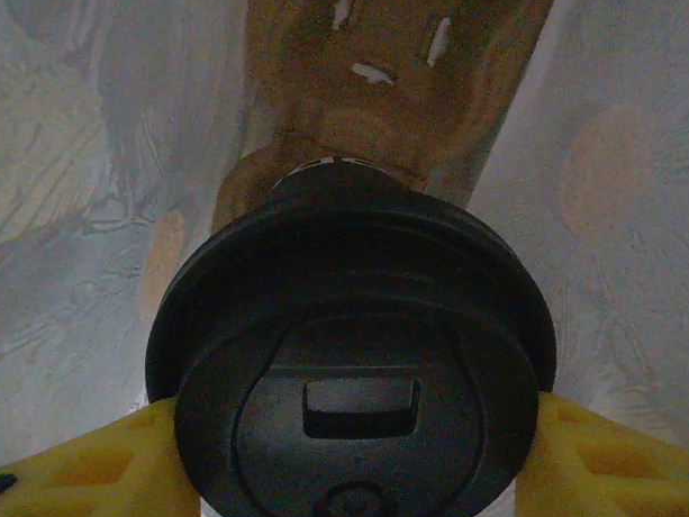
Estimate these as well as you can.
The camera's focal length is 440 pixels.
Judging by eye, the surface at (553, 447) is 7.0 centimeters from the camera.
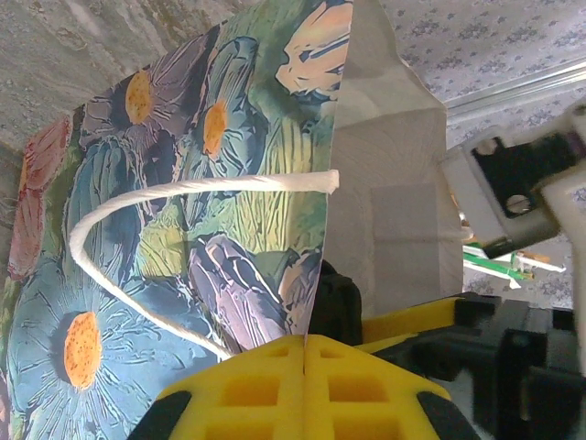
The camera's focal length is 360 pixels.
Judging by eye, the surface at (544, 320) is 11.3 centimeters from the camera.
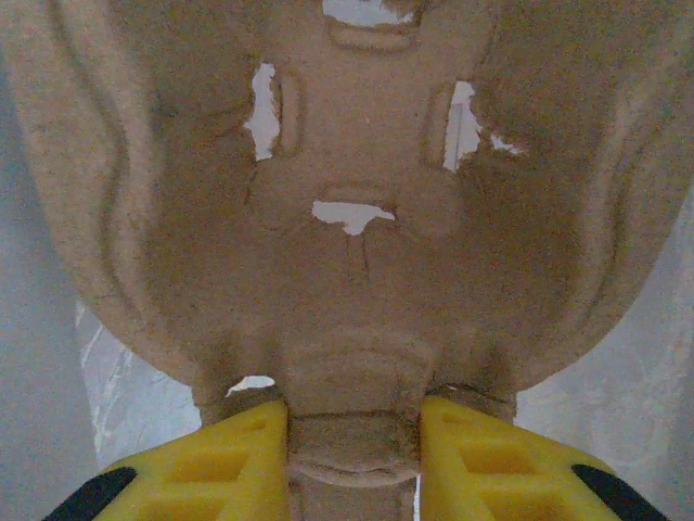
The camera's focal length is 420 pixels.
Judging by eye, the surface at (197, 109) is 7.9 centimeters from the camera.
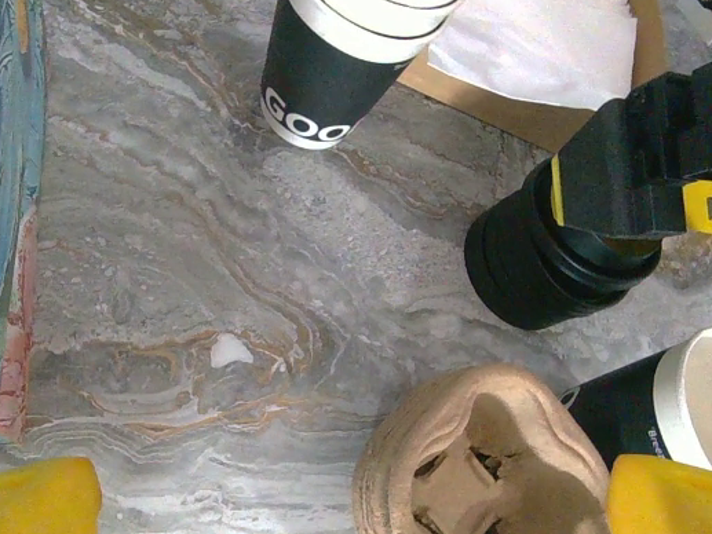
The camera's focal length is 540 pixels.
Judging by eye, the surface at (541, 358) is 35.5 centimeters from the camera.
